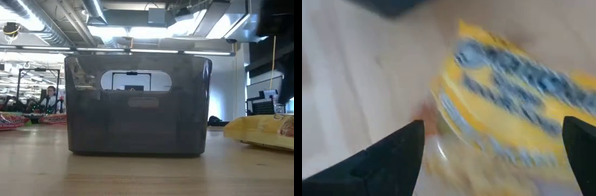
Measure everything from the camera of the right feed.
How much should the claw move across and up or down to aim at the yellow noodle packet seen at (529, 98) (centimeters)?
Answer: 2.4 cm right; 0.3 cm up
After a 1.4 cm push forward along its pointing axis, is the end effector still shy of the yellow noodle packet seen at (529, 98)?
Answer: yes
